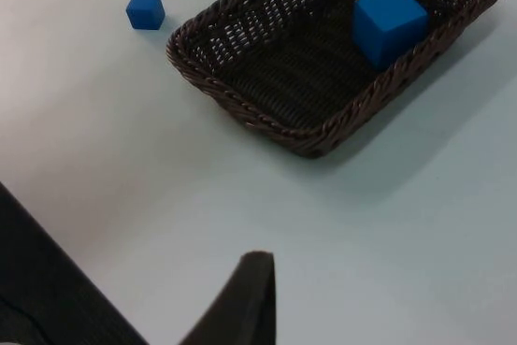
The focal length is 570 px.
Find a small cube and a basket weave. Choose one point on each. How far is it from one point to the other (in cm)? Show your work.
Small cube: at (389, 18), depth: about 51.7 cm
Basket weave: at (271, 50), depth: about 57.9 cm
Offset across the image: about 11.1 cm
Depth offset = 57.9 - 51.7 = 6.2 cm
Distance = sqrt(offset across the image^2 + depth offset^2) = sqrt(11.1^2 + 6.2^2) = 12.7 cm
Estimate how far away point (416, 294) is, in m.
0.408
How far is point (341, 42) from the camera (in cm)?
58.4
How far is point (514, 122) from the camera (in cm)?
51.0
